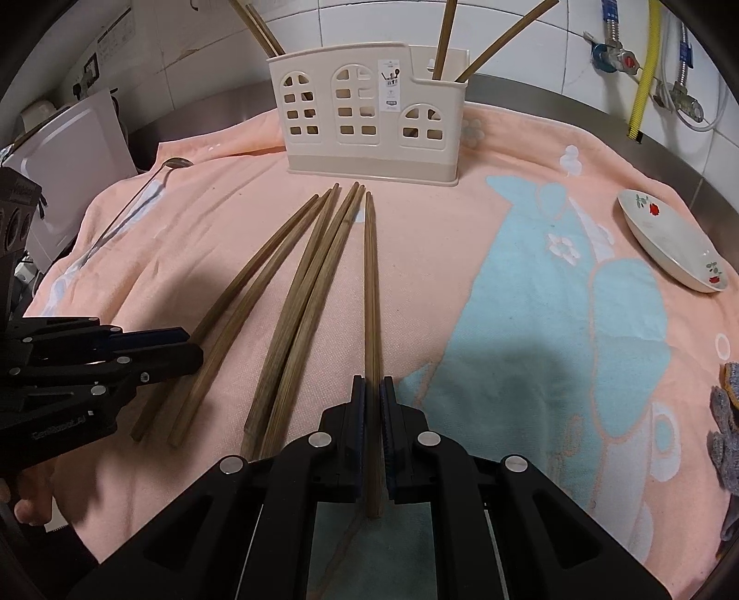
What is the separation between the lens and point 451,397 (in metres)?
0.125

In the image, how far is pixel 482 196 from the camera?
0.793ft

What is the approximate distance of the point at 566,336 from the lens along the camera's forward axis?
0.139 metres

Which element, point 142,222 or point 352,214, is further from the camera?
point 142,222

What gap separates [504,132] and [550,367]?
0.306 meters

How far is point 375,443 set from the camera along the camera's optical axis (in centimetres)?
11.4

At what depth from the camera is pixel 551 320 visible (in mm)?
148

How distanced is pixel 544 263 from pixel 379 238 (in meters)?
0.126

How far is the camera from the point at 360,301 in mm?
164

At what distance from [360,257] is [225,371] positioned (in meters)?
0.112

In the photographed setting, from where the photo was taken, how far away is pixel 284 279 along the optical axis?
0.587 feet

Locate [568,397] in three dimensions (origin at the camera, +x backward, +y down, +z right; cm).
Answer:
(-11.6, 4.3, 10.3)

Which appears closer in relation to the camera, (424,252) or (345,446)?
(345,446)

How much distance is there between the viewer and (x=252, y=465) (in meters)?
0.071

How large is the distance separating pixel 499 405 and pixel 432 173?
223 mm

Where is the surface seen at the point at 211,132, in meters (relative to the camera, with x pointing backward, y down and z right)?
(-0.366, -0.317, -0.274)

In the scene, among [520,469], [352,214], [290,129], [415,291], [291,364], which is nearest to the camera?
[520,469]

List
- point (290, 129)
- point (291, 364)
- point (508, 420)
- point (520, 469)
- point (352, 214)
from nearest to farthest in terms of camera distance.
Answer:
point (520, 469) < point (508, 420) < point (291, 364) < point (352, 214) < point (290, 129)

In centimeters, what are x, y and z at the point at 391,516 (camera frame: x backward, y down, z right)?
(-9.3, 8.1, 0.9)

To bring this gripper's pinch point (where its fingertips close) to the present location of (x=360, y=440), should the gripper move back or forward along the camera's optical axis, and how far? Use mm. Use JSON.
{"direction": "back", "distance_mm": 48}

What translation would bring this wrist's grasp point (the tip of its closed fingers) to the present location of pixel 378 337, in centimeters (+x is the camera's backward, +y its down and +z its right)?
(-1.8, -2.4, 0.4)

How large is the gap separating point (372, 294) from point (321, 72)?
0.215 metres

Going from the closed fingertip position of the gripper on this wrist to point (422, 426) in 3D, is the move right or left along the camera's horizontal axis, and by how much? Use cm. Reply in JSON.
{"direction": "right", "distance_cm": 1.7}

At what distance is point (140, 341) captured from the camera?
117mm

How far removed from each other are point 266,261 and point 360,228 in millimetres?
75

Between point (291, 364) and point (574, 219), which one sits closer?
point (291, 364)

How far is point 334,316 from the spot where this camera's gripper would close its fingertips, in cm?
4.9
